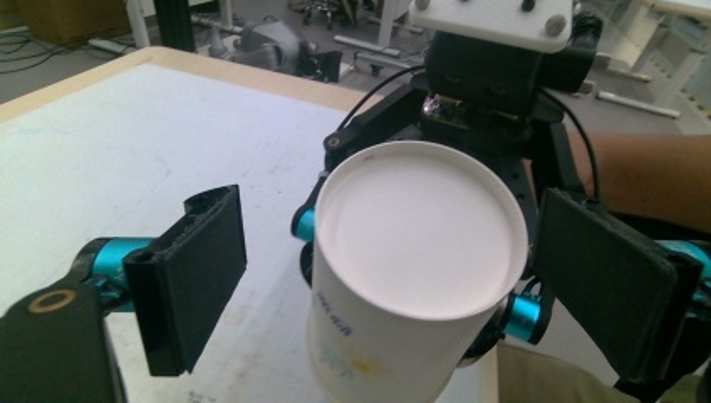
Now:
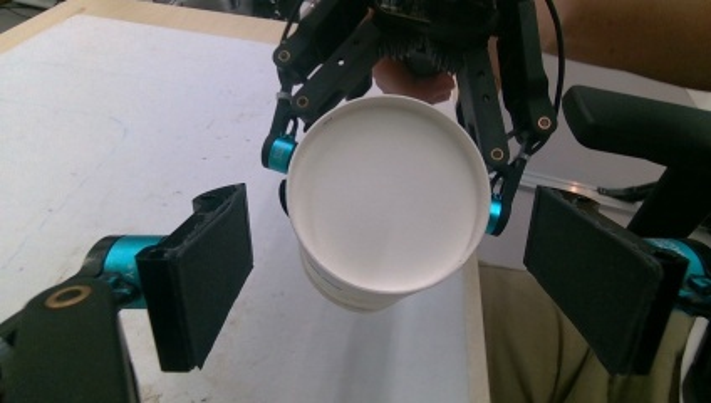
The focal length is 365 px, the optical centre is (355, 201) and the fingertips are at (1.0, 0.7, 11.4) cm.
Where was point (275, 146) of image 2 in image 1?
[306, 217]
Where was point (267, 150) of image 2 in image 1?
[297, 219]
